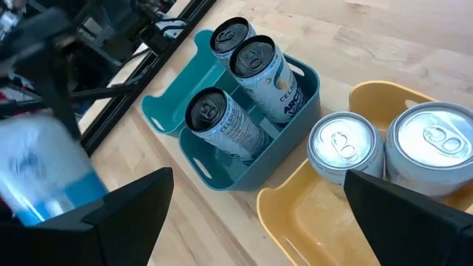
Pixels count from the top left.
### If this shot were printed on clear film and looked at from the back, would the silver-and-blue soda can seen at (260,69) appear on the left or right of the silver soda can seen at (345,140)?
Right

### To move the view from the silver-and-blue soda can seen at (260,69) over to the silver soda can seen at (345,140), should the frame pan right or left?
Right

